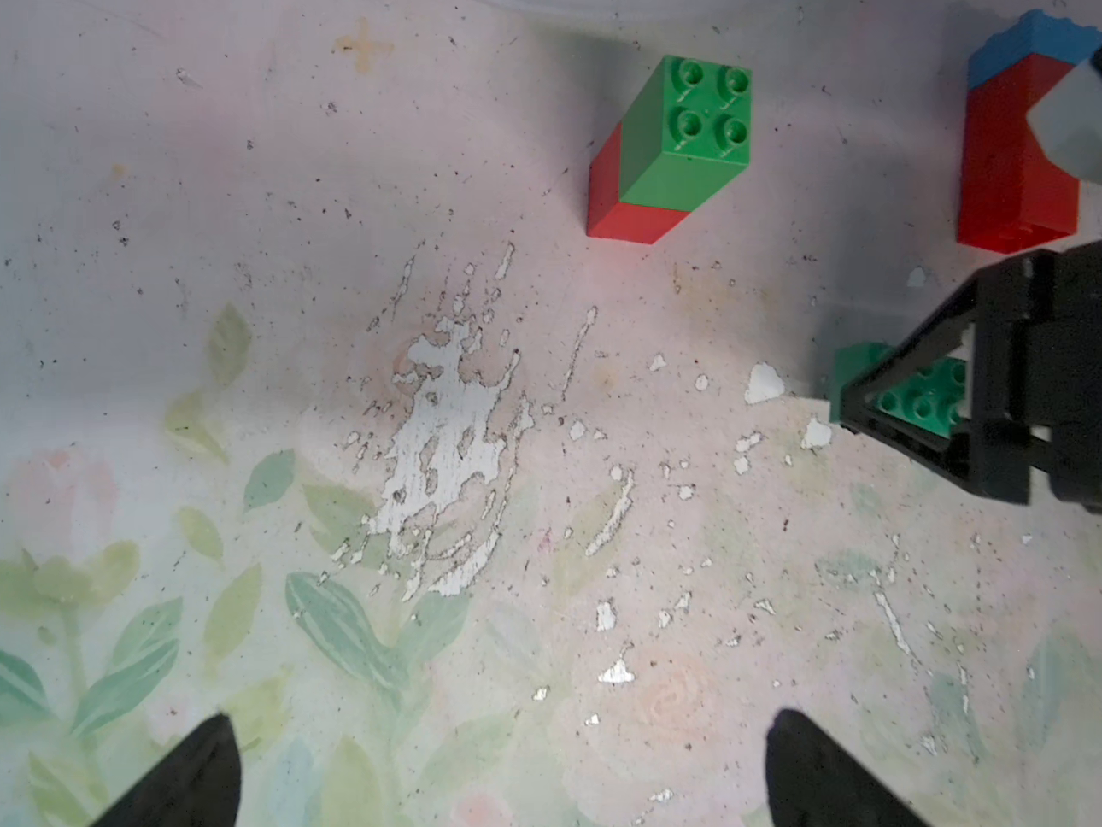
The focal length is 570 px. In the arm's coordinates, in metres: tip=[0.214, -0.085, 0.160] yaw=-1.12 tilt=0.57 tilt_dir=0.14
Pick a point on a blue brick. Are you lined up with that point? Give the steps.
Blue brick: at (1046, 36)
Going straight down, the gripper lands at: (433, 548)
Offset right in the picture ≈ 0.283 m
Offset up in the picture ≈ 0.221 m
Picture right, in the arm's axes = (cos(yaw), sin(yaw)) = (cos(-1.12), sin(-1.12)) = (0.436, -0.900)
Picture up, in the arm's axes = (-sin(yaw), cos(yaw)) = (0.900, 0.436)
Move = offset right × picture right + offset up × picture up = 0.283 × (0.436, -0.900) + 0.221 × (0.900, 0.436) = (0.322, -0.158) m
Goal = tip + move = (0.214, -0.085) + (0.322, -0.158) = (0.536, -0.243) m
Distance to move = √(0.322² + (-0.158)²) = 0.359 m
Lined up (within 0.02 m)? 0.359 ≥ 0.02, so no
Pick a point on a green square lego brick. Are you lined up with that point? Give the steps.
Green square lego brick: at (688, 121)
Going straight down, the gripper lands at: (433, 548)
Offset right in the picture ≈ 0.076 m
Offset up in the picture ≈ 0.140 m
Picture right, in the arm's axes = (cos(yaw), sin(yaw)) = (cos(-1.12), sin(-1.12)) = (0.436, -0.900)
Picture up, in the arm's axes = (-sin(yaw), cos(yaw)) = (0.900, 0.436)
Move = offset right × picture right + offset up × picture up = 0.076 × (0.436, -0.900) + 0.140 × (0.900, 0.436) = (0.159, -0.007) m
Goal = tip + move = (0.214, -0.085) + (0.159, -0.007) = (0.373, -0.092) m
Distance to move = √(0.159² + (-0.007)²) = 0.159 m
Lined up (within 0.02 m)? 0.159 ≥ 0.02, so no
